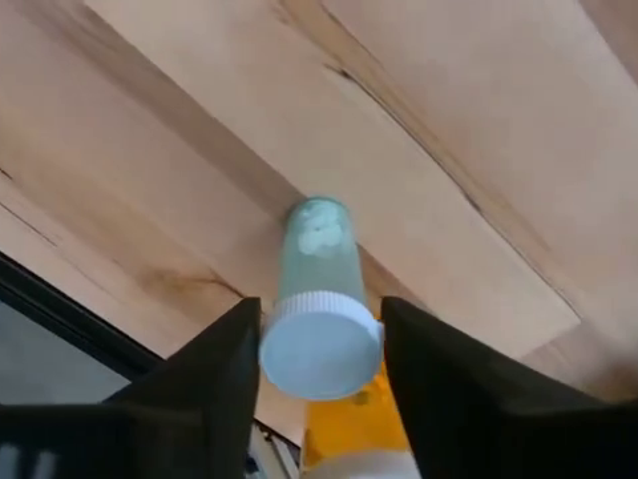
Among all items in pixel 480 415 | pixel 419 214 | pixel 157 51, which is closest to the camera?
pixel 480 415

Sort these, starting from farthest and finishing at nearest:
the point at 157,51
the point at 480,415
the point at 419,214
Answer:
the point at 419,214 → the point at 157,51 → the point at 480,415

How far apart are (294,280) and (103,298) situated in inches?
3.85

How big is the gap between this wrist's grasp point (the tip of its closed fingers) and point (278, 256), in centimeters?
4.6

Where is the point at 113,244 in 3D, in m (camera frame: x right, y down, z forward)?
(-0.074, 0.002, 0.149)

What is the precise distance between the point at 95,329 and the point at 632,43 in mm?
197

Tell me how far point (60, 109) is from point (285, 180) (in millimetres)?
72

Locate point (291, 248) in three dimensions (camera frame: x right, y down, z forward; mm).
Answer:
(-8, 2, 121)

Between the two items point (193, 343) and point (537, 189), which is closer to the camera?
point (193, 343)

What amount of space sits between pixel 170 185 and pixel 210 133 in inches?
0.90

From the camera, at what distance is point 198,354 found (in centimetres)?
7.2

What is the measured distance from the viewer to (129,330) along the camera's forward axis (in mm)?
169

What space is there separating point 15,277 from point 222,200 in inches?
3.50

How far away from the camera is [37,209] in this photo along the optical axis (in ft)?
0.467

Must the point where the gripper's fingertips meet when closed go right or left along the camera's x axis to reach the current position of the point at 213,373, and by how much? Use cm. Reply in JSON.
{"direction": "left", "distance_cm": 1.9}

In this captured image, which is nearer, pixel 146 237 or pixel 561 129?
pixel 561 129

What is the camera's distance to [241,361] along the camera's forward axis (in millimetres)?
77

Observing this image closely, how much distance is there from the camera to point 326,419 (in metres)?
0.127

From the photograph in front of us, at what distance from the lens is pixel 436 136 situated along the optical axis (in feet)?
0.422

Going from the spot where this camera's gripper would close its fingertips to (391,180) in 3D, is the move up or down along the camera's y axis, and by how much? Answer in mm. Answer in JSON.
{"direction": "up", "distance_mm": 37}

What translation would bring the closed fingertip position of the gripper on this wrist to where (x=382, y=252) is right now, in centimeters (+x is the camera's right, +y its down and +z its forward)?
(1.9, -1.4, 3.9)

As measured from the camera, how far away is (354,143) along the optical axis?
0.130 meters

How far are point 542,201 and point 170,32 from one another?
121 millimetres

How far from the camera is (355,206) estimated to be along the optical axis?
0.141m

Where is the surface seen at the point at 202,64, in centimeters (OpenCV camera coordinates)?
(-3.3, -4.9, 11.9)

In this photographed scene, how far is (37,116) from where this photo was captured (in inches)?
4.97
